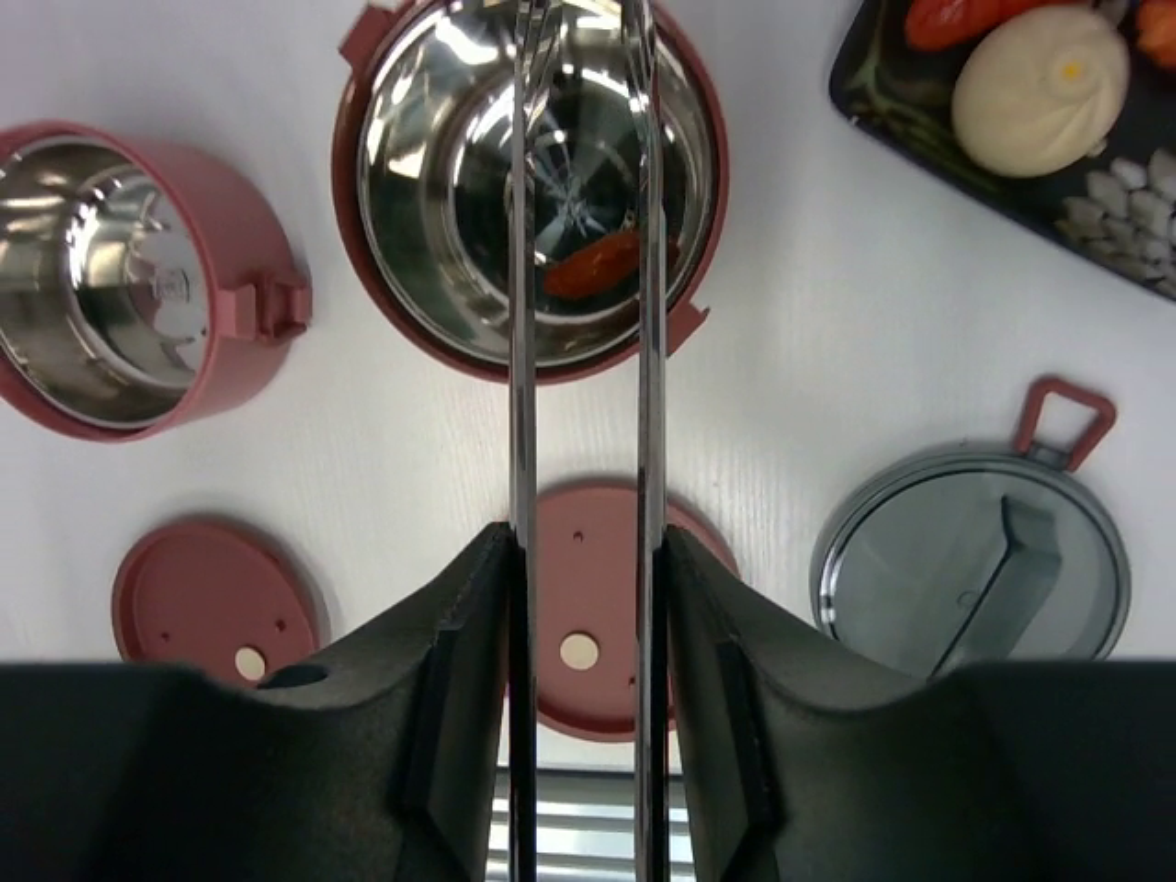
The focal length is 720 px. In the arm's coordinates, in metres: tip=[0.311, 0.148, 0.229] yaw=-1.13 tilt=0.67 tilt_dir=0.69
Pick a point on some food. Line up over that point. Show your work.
Food: pixel (1039, 96)
Going straight down, the gripper lands at: (675, 392)
Gap right in the picture ≈ 0.135 m
Gap up in the picture ≈ 0.119 m
Picture right, in the arm's axes = (cos(yaw), sin(yaw)) = (cos(-1.13), sin(-1.13)) = (0.427, -0.904)
Picture up, in the arm's axes = (-sin(yaw), cos(yaw)) = (0.904, 0.427)
Move = gap right × picture right + gap up × picture up = 0.135 × (0.427, -0.904) + 0.119 × (0.904, 0.427) = (0.165, -0.071) m
Target = tip + move = (0.311, 0.148) + (0.165, -0.071) = (0.476, 0.077) m
Length of the move = √(0.165² + (-0.071)²) = 0.180 m
Lined up to begin with (within 0.02 m)? 0.180 ≥ 0.02, so no
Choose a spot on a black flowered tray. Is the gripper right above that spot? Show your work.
Black flowered tray: pixel (1108, 206)
Going straight down, the gripper lands at: (675, 392)
Gap right in the picture ≈ 0.178 m
Gap up in the picture ≈ 0.083 m
Picture right, in the arm's axes = (cos(yaw), sin(yaw)) = (cos(-1.13), sin(-1.13)) = (0.427, -0.904)
Picture up, in the arm's axes = (-sin(yaw), cos(yaw)) = (0.904, 0.427)
Move = gap right × picture right + gap up × picture up = 0.178 × (0.427, -0.904) + 0.083 × (0.904, 0.427) = (0.151, -0.125) m
Target = tip + move = (0.311, 0.148) + (0.151, -0.125) = (0.462, 0.023) m
Length of the move = √(0.151² + (-0.125)²) = 0.196 m
Lined up (within 0.02 m)? 0.196 ≥ 0.02, so no
